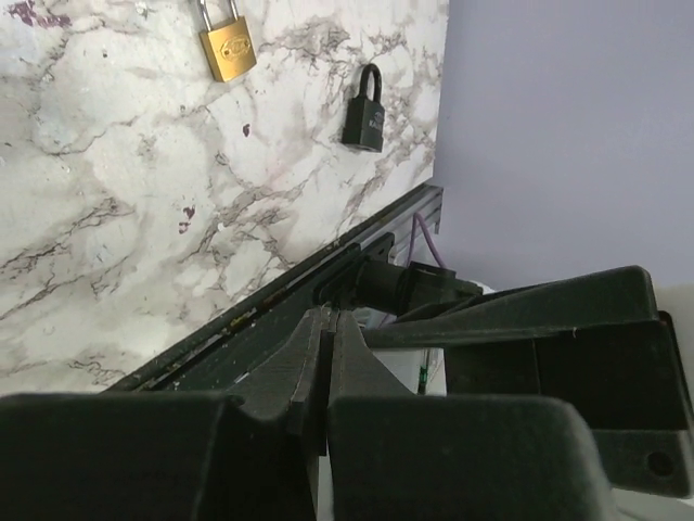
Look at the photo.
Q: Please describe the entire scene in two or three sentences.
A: A white surface with grey marble-like veining and a few dark reddish spots holds a brass-coloured padlock and a black padlock. The black fingers of a gripper extend into the view from the bottom edge, and other black mechanical parts appear at the right beside the dark edge of the surface. A plain greyish-lavender area is visible at the upper right.
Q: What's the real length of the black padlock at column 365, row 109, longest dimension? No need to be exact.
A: About 0.09 m.
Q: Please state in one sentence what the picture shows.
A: The picture shows two padlocks, one brass-coloured and one black, lying on a white marble-patterned surface, with a black gripper in the foreground.
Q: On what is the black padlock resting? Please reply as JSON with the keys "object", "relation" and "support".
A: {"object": "black padlock", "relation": "on", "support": "white marble-patterned surface"}
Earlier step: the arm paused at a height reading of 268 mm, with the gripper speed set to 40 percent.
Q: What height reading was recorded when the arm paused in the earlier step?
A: 268 mm
